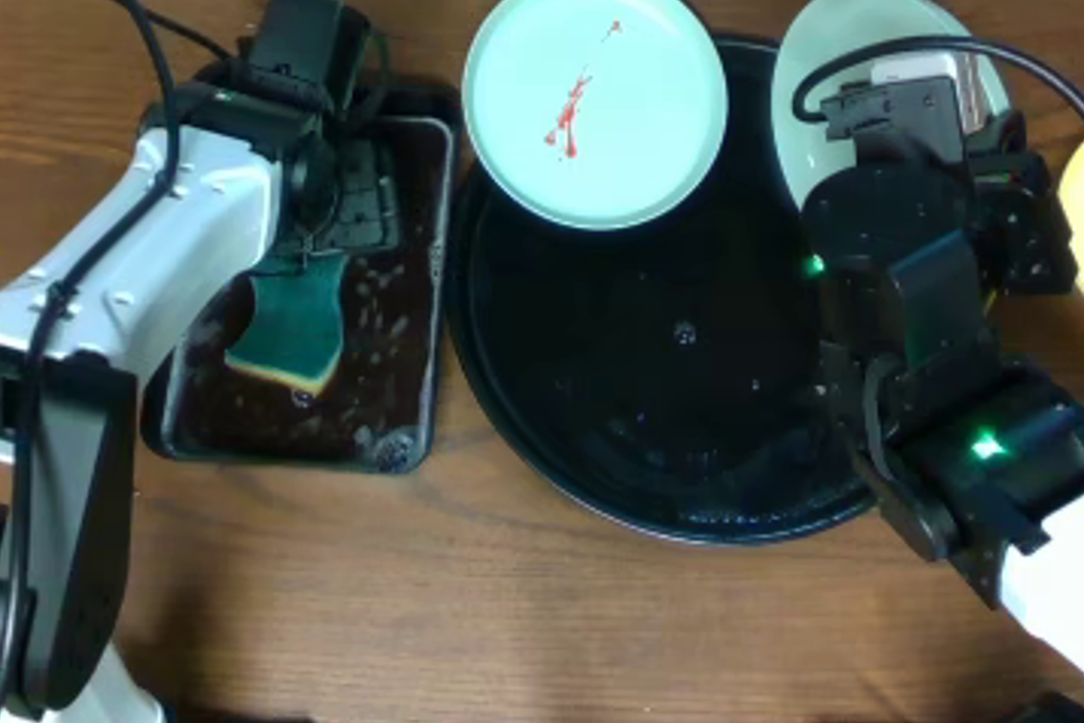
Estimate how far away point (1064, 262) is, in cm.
64.1
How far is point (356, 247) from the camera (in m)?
0.823
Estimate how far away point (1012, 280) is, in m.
0.666
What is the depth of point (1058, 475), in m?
0.536
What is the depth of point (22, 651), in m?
0.467
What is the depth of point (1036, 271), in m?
0.653
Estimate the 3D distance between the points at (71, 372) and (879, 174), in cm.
33.3
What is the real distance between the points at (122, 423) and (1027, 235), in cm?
41.8
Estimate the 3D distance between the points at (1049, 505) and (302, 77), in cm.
40.0
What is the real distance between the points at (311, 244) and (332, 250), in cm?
1.3
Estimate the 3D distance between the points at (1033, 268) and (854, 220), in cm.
14.3
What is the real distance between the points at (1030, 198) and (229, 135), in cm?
36.3
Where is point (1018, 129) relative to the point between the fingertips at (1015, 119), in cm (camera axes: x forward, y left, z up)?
-0.7, 0.1, -0.5
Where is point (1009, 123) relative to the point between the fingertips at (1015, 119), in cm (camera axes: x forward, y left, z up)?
-1.9, 1.1, -0.3
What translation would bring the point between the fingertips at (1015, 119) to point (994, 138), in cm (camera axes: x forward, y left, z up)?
-4.9, 3.0, -1.3
